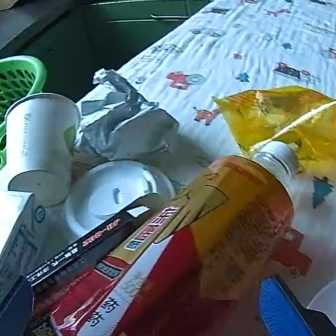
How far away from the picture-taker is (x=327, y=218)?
0.220m

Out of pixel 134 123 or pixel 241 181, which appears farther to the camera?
pixel 134 123

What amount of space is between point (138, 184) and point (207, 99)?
0.451 feet

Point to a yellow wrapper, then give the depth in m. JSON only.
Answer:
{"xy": [292, 129], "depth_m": 0.228}

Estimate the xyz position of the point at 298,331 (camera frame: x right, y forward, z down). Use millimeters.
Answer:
(39, 79, 46)

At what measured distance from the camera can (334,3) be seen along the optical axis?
49.2 centimetres

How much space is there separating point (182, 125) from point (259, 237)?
6.64 inches

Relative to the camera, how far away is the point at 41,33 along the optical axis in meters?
0.727

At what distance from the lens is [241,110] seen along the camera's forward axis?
25.5 cm

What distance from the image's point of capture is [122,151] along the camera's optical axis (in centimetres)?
25.8

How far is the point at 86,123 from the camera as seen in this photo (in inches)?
9.70

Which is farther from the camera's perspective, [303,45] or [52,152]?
[303,45]

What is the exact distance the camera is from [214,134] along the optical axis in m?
0.296

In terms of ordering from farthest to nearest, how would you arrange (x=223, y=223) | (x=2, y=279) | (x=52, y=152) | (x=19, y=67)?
(x=19, y=67), (x=52, y=152), (x=2, y=279), (x=223, y=223)

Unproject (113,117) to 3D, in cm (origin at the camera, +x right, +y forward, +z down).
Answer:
(-4.2, 24.8, -3.9)

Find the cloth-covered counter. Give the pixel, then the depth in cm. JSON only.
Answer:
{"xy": [329, 45], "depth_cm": 38.3}

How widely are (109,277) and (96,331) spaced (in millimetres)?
29

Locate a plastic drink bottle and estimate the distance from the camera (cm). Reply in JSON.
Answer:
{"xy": [187, 255], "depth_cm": 14.5}

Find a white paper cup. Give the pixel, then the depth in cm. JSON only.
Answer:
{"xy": [39, 145], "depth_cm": 24.4}

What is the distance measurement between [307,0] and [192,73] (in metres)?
0.336

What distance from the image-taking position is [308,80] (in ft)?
1.090
